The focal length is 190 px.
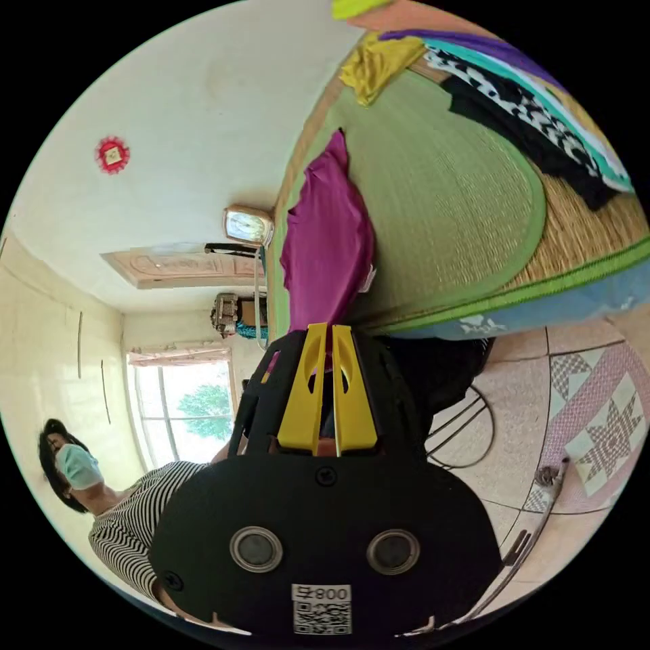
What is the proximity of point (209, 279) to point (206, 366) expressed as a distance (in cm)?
167.1

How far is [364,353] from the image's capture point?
93 millimetres

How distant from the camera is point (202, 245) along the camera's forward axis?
4.626 ft

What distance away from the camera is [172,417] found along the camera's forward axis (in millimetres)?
2621

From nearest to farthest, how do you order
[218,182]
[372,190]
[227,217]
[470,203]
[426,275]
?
[470,203], [426,275], [372,190], [218,182], [227,217]

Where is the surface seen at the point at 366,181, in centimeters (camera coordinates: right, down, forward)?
(7.1, -26.3, 27.2)

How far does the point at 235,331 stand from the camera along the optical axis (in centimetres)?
278.2

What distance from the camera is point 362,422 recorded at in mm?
65

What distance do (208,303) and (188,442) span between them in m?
2.685

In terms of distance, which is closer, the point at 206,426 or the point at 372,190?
the point at 372,190

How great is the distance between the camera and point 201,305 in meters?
2.785

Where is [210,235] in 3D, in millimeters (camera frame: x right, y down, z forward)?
(-933, -755, 1248)

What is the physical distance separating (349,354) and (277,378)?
0.122ft

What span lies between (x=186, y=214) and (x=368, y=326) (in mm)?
1458

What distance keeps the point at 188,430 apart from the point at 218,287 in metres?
2.786

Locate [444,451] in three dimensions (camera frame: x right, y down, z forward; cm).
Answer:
(52.4, 53.9, 64.3)

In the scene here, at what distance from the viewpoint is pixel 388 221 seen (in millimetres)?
237

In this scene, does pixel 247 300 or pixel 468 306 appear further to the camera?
pixel 247 300

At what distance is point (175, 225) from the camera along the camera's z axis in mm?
1010

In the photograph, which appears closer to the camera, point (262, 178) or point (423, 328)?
point (423, 328)

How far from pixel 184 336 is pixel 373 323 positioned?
3.595m

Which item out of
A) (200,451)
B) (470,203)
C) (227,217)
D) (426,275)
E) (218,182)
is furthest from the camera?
(200,451)

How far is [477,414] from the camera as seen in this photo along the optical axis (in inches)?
19.58
